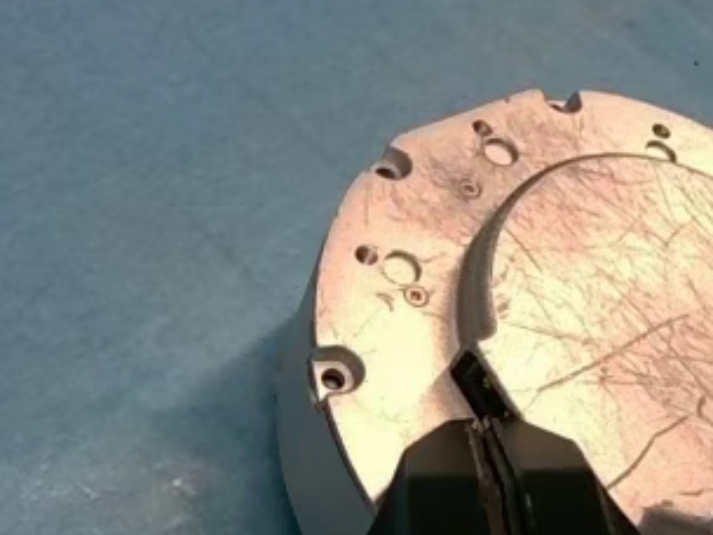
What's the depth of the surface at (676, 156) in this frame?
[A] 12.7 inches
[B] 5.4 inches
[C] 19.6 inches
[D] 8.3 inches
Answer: B
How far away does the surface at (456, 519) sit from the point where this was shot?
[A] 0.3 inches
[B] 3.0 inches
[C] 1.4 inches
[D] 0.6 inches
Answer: B
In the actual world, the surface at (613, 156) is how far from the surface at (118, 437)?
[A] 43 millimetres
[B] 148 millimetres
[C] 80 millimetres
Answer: C
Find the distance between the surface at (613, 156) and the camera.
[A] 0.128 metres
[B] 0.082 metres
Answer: A
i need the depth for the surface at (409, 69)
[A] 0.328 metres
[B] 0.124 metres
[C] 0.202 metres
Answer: C
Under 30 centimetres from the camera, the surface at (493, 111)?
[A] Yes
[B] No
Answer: A
